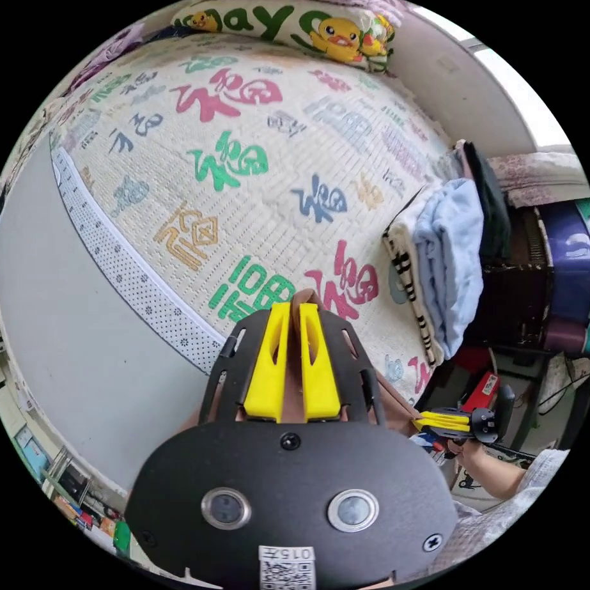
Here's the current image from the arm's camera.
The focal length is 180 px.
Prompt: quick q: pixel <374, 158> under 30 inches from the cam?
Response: Yes.

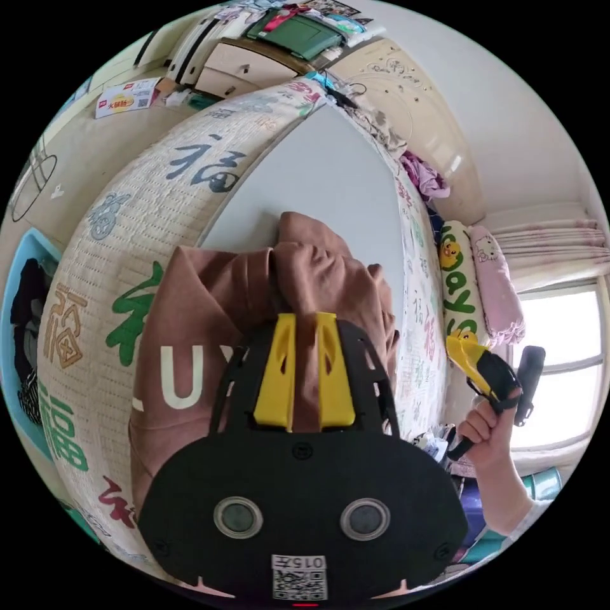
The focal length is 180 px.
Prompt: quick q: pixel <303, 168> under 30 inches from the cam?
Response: Yes.

